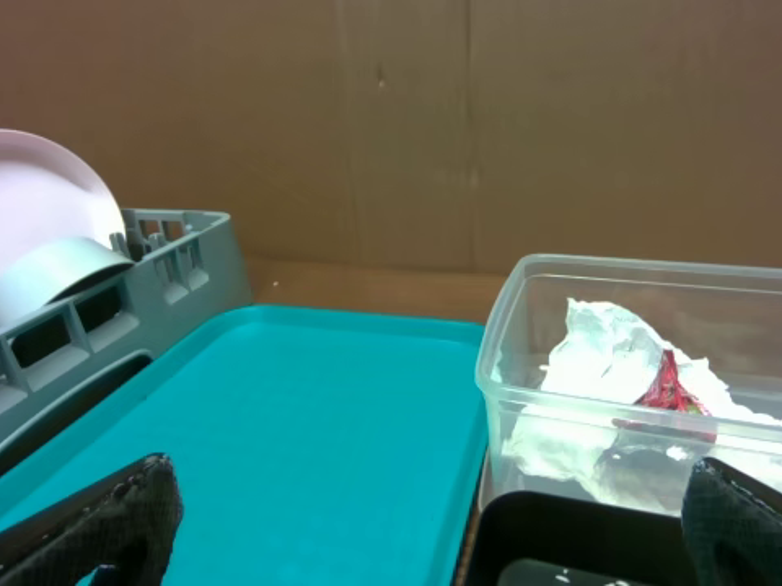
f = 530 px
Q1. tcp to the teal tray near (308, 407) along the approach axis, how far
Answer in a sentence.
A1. Looking down the gripper's axis, the fingertips are behind the teal tray by 10.6 inches.

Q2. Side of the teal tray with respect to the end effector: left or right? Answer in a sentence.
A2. In this image, the teal tray sits on the gripper's left.

